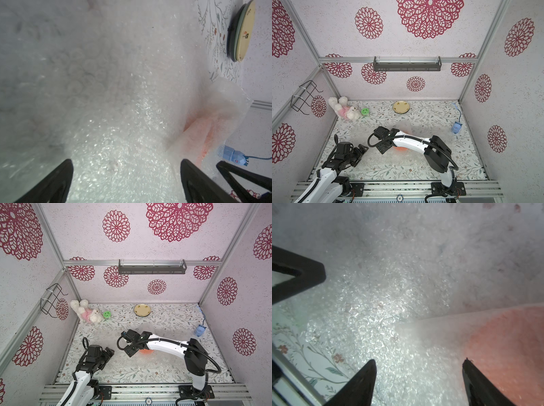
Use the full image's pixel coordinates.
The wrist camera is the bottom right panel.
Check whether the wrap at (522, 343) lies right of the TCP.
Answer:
yes
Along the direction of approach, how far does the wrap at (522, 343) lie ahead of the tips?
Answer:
~6.4 cm
